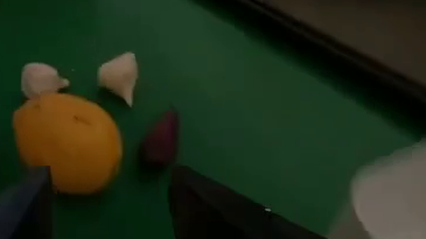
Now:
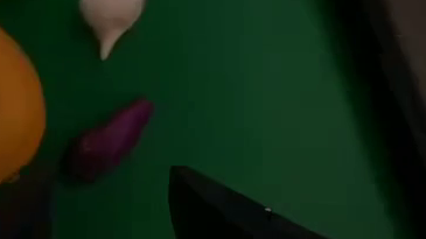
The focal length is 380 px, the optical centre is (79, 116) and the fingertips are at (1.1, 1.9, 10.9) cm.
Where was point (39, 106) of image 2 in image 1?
[113, 126]
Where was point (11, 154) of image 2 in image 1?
[108, 156]
